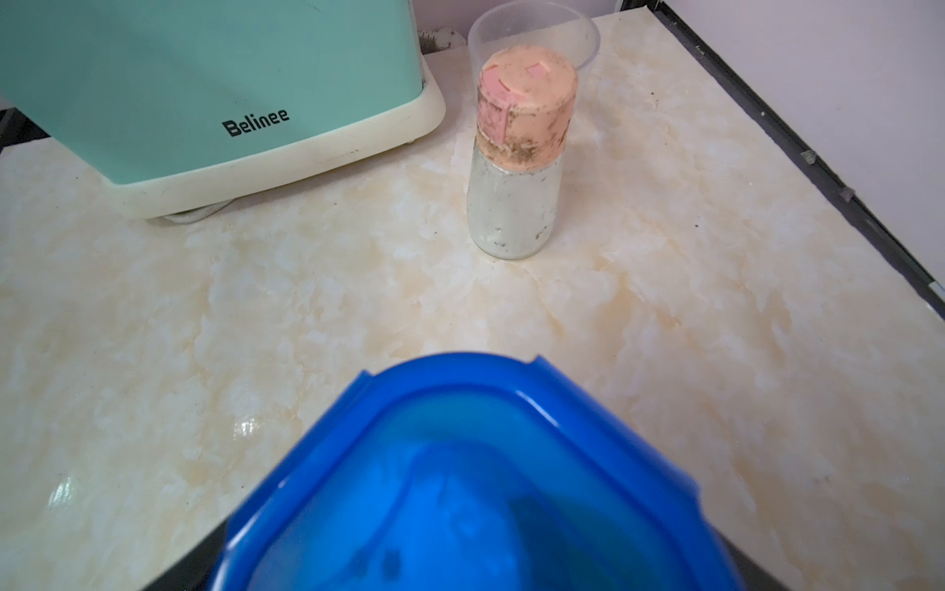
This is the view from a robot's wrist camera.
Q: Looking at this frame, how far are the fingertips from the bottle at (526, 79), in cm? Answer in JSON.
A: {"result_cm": 15.5}
